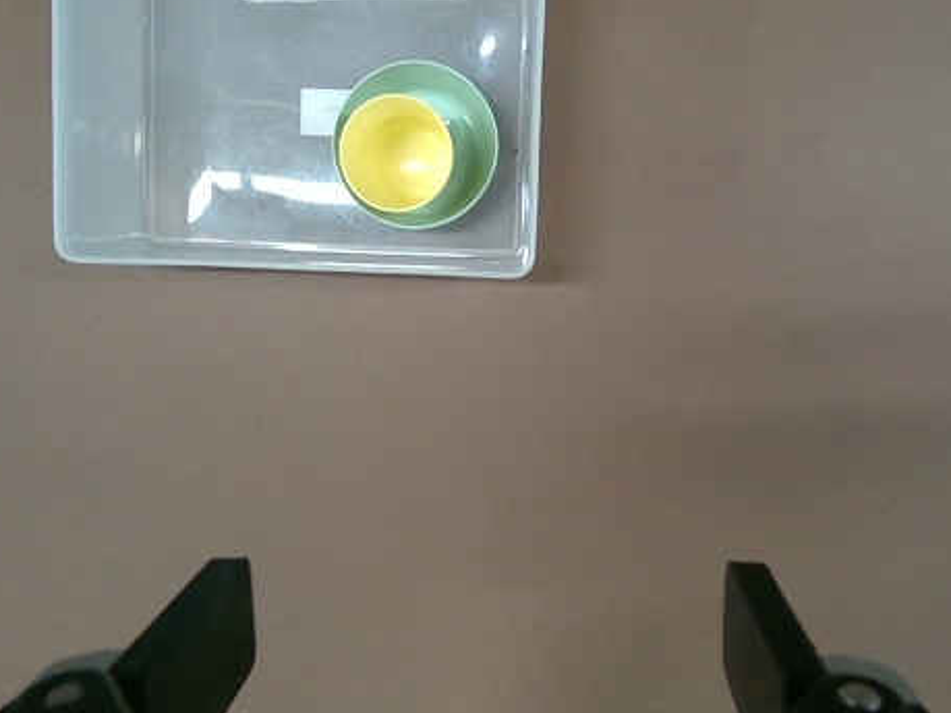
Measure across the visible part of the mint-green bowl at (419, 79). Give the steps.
Real size ≈ 12.1 cm
Edge pixels: (416, 61), (416, 229)
Size in pixels = 229 - 61 = 168 px
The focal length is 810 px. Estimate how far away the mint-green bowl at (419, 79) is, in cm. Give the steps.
Depth = focal length * real size / size in pixels = 810 * 12.1 / 168 = 58.3 cm
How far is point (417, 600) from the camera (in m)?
0.648
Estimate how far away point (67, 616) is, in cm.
65.2
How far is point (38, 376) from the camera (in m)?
0.635
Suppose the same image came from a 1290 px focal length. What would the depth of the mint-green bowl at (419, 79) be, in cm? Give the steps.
Depth = focal length * real size / size in pixels = 1290 * 12.1 / 168 = 92.9 cm
